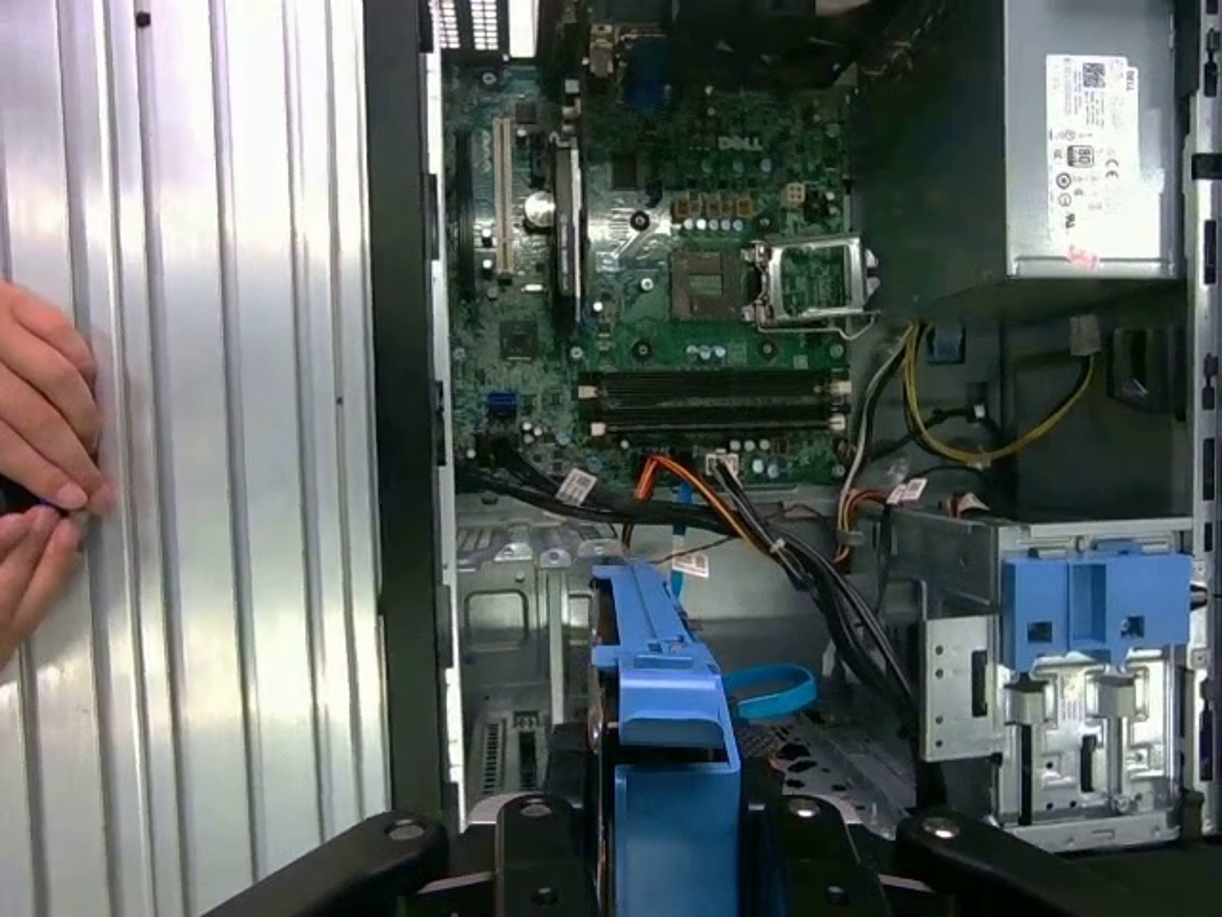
- Ignore everything else; how wide is the smaller blue latch at pixel (1114,600)?
- 0.047 m
- how far away is the blue bracket at pixel (676,803) from the camera in this shot
- 0.127 m
- If you stretched a string from the smaller blue latch at pixel (1114,600) straight to the blue bracket at pixel (676,803), how long would it be?
- 0.274 m
